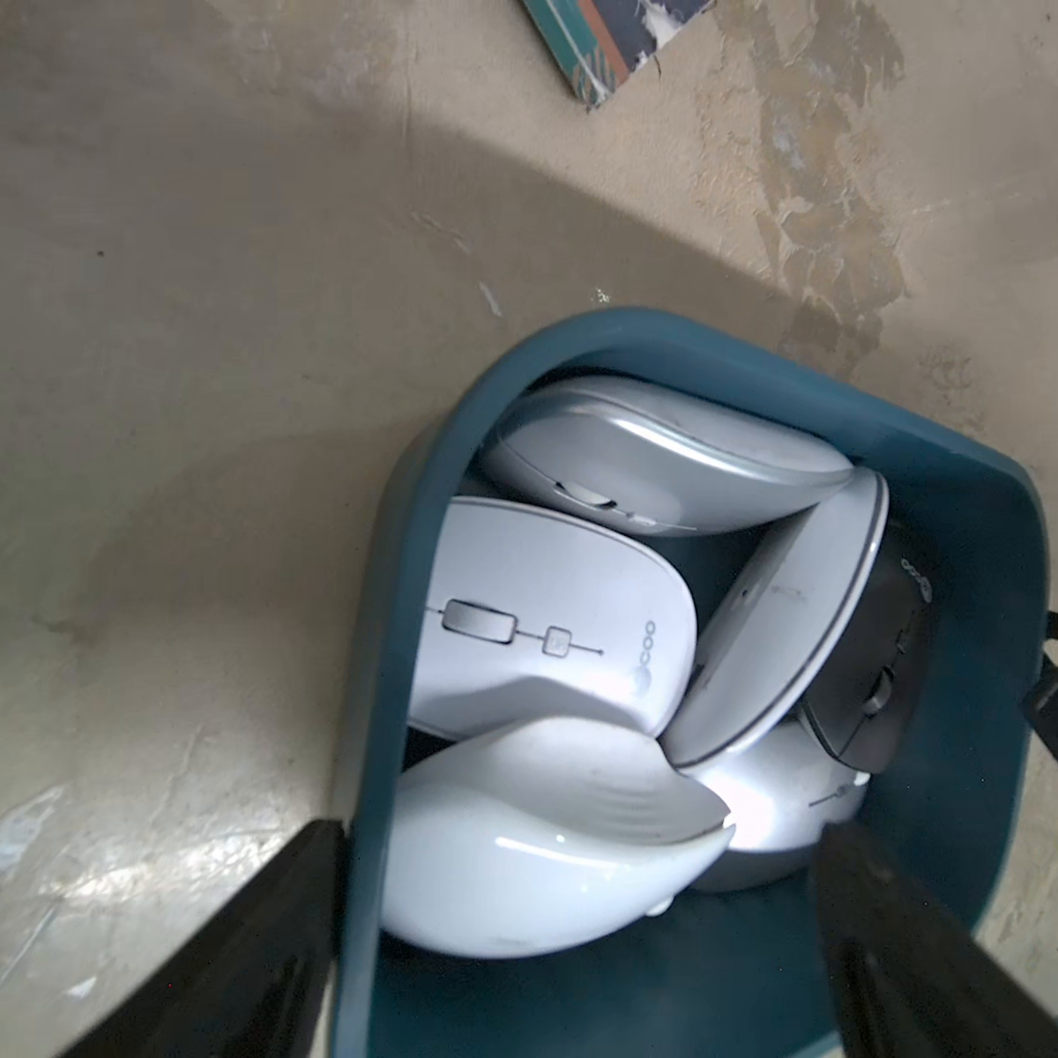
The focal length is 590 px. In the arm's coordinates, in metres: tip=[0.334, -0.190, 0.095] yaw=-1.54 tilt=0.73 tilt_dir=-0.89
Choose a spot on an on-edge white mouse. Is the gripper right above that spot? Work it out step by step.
On-edge white mouse: at (613, 450)
Going straight down, the gripper lands at: (487, 757)
Error right in the picture ≈ 0.029 m
Error up in the picture ≈ 0.061 m
Picture right, in the arm's axes = (cos(yaw), sin(yaw)) = (cos(-1.54), sin(-1.54)) = (0.031, -1.000)
Picture up, in the arm's axes = (-sin(yaw), cos(yaw)) = (1.000, 0.031)
Move = error right × picture right + error up × picture up = 0.029 × (0.031, -1.000) + 0.061 × (1.000, 0.031) = (0.062, -0.027) m
New position = tip + move = (0.334, -0.190) + (0.062, -0.027) = (0.396, -0.217) m
Length of the move = √(0.062² + (-0.027)²) = 0.068 m
Lined up (within 0.02 m)? 0.068 ≥ 0.02, so no
